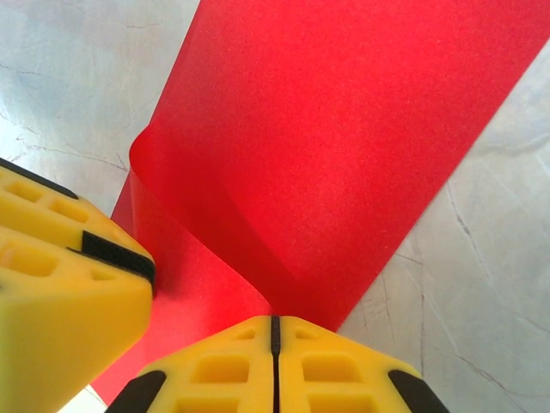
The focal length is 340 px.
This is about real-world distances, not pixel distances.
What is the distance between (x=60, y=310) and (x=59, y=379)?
0.015m

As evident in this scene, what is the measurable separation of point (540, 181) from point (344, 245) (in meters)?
0.047

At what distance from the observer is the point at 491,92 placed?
0.078 meters

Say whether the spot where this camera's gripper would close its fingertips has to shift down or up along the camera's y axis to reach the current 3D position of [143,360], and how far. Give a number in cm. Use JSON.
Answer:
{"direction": "down", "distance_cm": 2.3}

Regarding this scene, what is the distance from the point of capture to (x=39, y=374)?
61mm

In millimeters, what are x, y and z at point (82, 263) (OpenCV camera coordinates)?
(-43, 13, 76)

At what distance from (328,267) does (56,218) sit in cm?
7.4

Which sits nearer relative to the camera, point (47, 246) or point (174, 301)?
point (47, 246)

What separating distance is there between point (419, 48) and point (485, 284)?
2.36 inches

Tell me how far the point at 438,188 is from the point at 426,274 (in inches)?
0.87

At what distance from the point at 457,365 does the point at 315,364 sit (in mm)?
40

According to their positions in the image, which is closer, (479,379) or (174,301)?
(479,379)

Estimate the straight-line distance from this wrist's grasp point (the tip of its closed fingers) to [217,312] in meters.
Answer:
0.026

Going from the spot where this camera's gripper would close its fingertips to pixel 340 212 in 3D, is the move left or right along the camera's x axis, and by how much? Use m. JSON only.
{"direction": "right", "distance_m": 0.018}

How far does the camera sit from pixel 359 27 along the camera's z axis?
0.090 m

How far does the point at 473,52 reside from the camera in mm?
79

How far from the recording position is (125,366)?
134 mm

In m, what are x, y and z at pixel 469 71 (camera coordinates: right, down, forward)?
(0.047, -0.032, 0.080)

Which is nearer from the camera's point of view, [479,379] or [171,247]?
[479,379]

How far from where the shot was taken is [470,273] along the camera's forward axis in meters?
0.081

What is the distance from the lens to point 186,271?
115mm

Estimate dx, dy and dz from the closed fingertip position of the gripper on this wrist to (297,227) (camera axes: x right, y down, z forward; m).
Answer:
(0.006, -0.029, 0.007)

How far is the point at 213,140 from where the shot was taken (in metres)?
0.113

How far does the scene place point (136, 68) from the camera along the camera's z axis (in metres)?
0.128

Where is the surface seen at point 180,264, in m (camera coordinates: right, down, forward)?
(-0.031, 0.019, 0.116)
